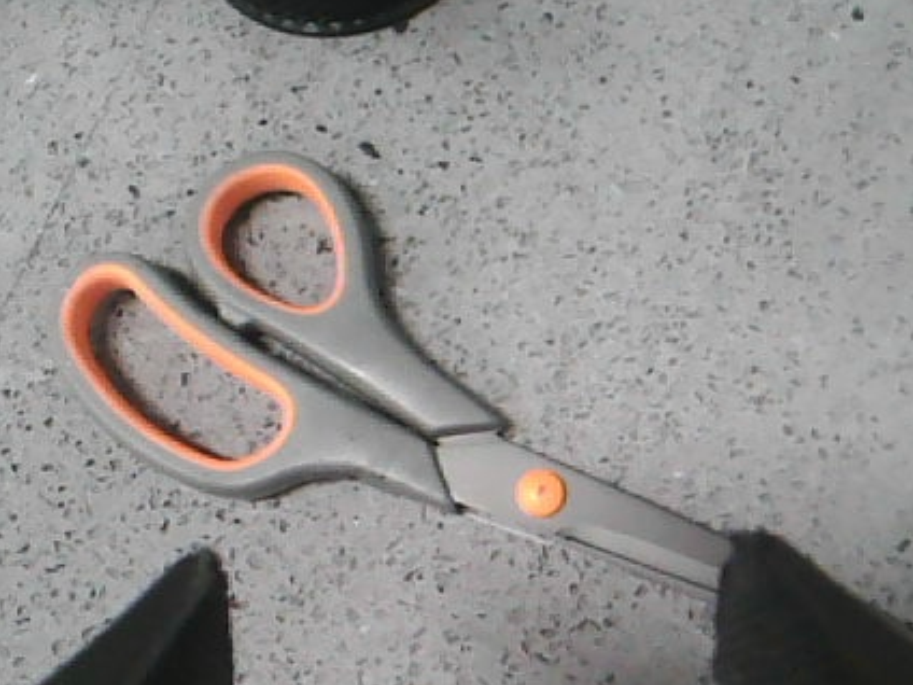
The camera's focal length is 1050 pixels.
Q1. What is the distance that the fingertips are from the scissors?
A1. 0.112 m

